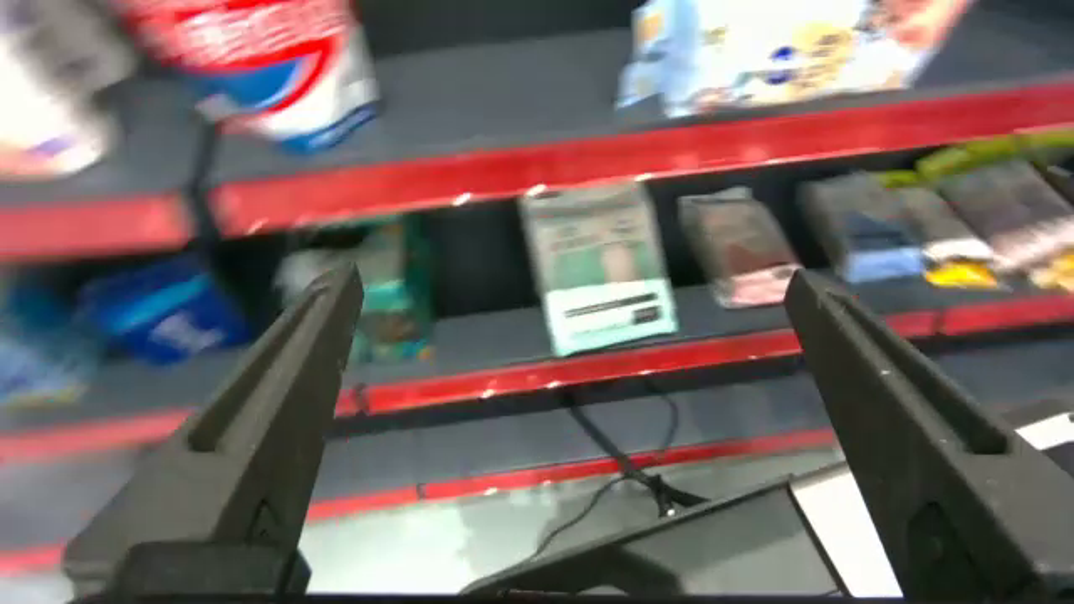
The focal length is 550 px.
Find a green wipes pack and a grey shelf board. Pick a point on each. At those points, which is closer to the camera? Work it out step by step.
Green wipes pack: at (591, 225), depth ~ 77.9 cm
Grey shelf board: at (521, 93), depth ~ 46.8 cm
Comparison: 46.8 < 77.9
Answer: grey shelf board
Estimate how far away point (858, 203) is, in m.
0.860
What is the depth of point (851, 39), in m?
0.390
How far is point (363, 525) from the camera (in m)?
1.209
